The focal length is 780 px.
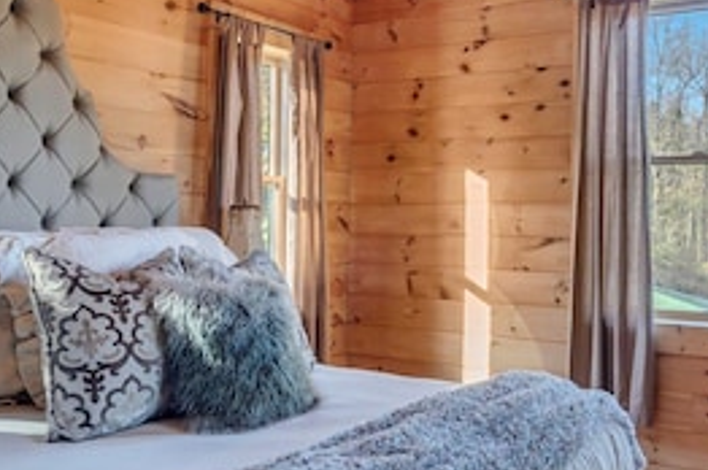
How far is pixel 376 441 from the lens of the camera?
162 centimetres

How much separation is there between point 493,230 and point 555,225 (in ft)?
1.07

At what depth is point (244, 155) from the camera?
11.6 feet

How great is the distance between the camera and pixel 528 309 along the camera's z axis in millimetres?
3738

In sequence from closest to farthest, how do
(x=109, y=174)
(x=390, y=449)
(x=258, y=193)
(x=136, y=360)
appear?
(x=390, y=449)
(x=136, y=360)
(x=109, y=174)
(x=258, y=193)

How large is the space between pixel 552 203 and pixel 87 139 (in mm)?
2033

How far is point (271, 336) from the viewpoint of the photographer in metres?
2.04

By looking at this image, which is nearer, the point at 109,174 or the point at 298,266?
the point at 109,174

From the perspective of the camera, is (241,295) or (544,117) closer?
(241,295)

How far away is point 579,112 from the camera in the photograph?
3.44 metres

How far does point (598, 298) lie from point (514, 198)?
2.24 ft

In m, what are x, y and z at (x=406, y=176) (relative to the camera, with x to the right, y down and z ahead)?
(0.30, -0.31, 4.13)

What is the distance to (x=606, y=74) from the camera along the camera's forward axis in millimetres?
3358

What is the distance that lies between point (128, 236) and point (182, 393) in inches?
30.7

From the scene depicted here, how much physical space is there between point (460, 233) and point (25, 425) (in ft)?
8.02

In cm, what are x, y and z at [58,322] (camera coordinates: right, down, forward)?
(-67, 20, 191)

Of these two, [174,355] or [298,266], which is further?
[298,266]

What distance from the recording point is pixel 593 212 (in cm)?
338

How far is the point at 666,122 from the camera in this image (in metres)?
3.35

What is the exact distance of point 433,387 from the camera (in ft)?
7.57

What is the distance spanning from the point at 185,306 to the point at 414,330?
225 cm

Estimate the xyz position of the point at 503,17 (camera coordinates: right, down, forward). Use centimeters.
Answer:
(75, -107, 378)

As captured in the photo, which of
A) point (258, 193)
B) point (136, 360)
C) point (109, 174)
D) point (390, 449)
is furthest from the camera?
point (258, 193)
